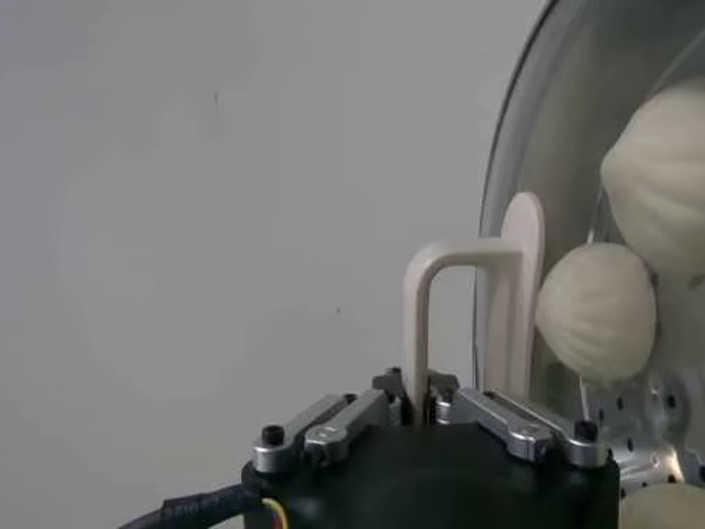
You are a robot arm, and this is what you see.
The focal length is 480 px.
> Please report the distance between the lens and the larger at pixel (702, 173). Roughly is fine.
0.16 m
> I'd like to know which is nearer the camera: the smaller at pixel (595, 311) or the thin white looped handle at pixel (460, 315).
the smaller
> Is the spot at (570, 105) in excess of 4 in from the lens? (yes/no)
yes
